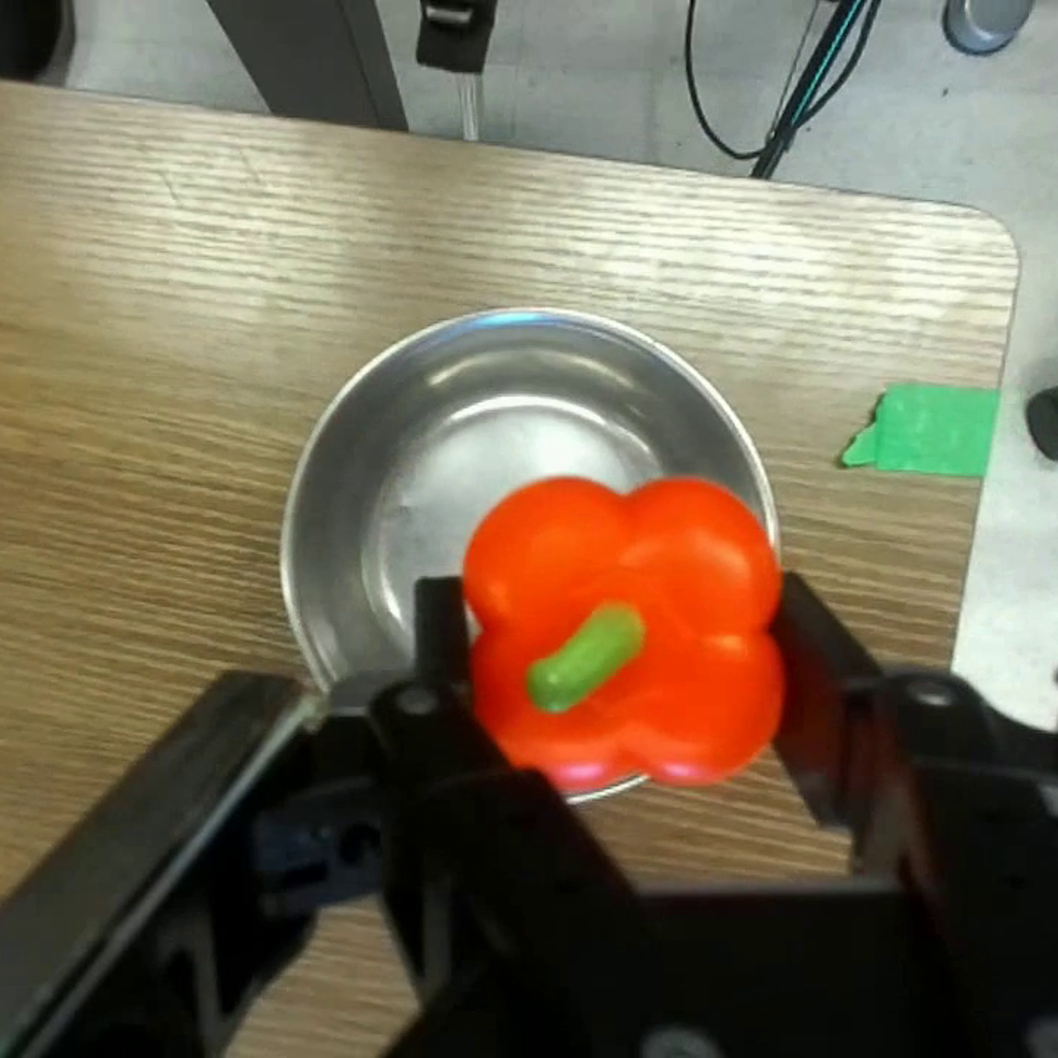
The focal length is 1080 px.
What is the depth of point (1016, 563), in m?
1.060
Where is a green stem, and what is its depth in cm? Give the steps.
Pixel: (585, 657)
Edges: (533, 704), (638, 613)
Apparent size = sqrt((638 - 533)^2 + (704 - 613)^2) = 139 px
Real size ≈ 2.1 cm
Distance from the camera = focal length * real size / apparent size = 1080 * 2.1 / 139 = 16.3 cm
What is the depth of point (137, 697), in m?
0.315
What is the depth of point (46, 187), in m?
0.317
